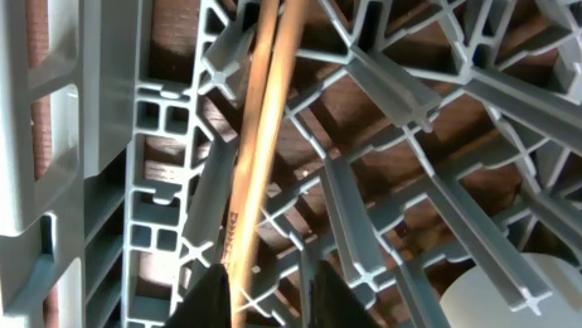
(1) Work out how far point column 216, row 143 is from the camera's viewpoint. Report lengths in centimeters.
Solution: 19.1 cm
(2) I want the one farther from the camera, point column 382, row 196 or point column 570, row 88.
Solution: point column 382, row 196
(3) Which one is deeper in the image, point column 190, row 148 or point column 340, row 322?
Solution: point column 190, row 148
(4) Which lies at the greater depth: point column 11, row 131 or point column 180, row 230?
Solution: point column 180, row 230
